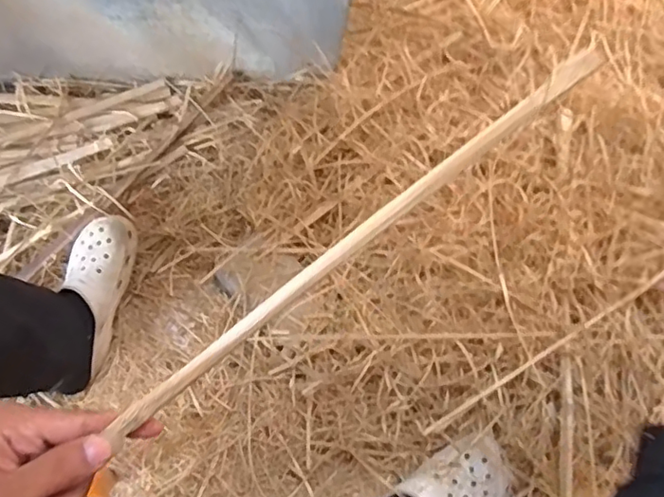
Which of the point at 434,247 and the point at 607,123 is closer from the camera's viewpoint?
the point at 434,247

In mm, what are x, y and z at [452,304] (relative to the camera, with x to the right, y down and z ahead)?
(159, 83, 829)

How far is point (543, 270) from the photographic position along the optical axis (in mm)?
784

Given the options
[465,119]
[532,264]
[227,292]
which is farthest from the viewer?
[465,119]

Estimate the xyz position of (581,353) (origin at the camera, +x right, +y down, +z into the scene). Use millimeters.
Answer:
(302, 136, 771)

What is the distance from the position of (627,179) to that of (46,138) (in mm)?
865

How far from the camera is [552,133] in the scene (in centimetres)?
94.2

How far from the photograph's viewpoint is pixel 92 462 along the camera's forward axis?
280 mm

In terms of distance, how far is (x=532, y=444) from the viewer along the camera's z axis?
2.573 ft

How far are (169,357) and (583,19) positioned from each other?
921 mm

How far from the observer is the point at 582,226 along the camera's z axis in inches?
33.08

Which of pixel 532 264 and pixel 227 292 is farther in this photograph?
pixel 227 292

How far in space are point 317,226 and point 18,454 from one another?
0.659 meters

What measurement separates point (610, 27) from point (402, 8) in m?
0.350

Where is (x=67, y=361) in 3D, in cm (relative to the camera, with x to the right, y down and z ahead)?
(-38.1, 16.4, 77.7)

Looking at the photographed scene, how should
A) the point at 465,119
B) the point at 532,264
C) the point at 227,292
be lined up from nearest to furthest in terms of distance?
the point at 532,264 → the point at 227,292 → the point at 465,119

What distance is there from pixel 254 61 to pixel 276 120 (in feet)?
0.365

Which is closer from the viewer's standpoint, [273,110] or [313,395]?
[313,395]

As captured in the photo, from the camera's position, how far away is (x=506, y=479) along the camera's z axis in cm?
76.9

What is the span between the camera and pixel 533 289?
779mm

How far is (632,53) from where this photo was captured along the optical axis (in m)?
1.070

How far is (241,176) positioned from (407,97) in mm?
282

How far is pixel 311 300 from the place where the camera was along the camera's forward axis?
848 mm
